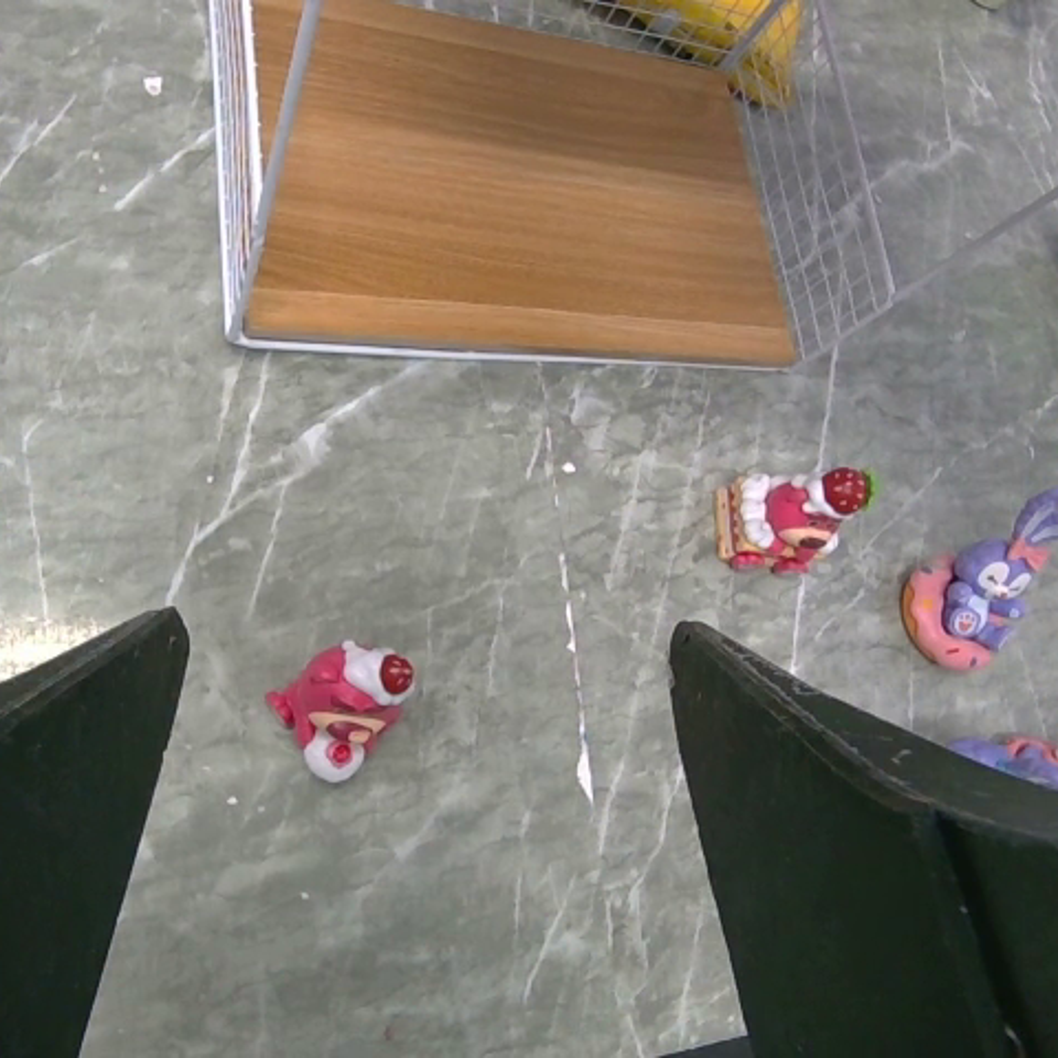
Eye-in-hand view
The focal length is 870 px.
(1) Judging by the image, how wide do you think the pink-red round toy near (344,699) is (inches)?
Solution: approximately 1.4 inches
(2) how far away is the pink-red round toy near (344,699) from the yellow bag near (704,31)
Answer in inches.
Solution: approximately 17.5 inches
(3) What distance separates the pink-red round toy near (344,699) from the camera (inches)?
Solution: approximately 11.5 inches
